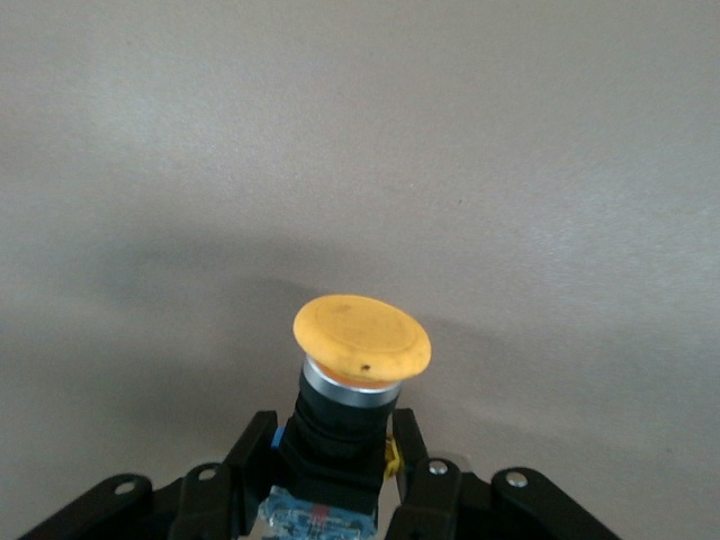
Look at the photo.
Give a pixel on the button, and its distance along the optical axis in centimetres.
(357,371), 11.3 centimetres
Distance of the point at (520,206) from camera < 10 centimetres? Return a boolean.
false
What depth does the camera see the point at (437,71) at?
18.8 centimetres.
